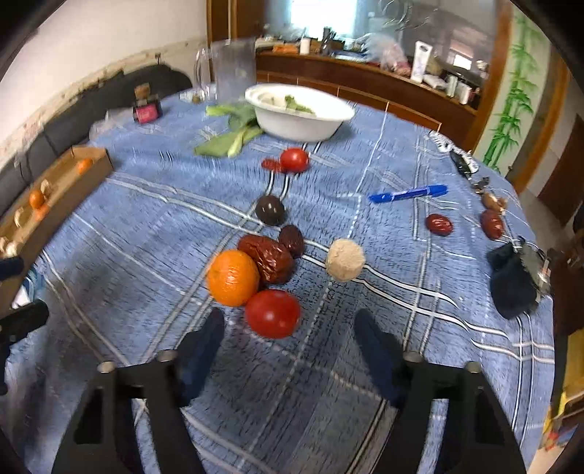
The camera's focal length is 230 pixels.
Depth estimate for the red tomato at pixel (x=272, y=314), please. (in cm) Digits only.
11.9
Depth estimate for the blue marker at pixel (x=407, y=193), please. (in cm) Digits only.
22.0
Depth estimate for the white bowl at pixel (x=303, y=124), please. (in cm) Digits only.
23.6
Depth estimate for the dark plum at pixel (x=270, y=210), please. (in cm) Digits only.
17.8
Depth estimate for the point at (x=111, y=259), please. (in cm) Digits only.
15.7
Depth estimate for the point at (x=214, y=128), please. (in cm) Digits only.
30.0
